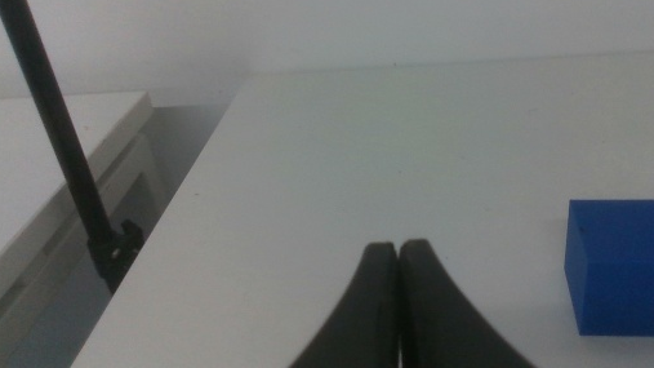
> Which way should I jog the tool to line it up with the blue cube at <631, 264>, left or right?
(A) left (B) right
(B)
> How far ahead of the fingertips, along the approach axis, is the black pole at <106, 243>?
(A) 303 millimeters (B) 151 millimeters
(A)
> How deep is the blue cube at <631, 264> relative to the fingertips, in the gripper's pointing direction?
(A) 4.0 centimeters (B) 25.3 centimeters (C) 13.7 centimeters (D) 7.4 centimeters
(C)
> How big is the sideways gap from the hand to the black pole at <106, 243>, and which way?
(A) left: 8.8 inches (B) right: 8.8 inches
(A)
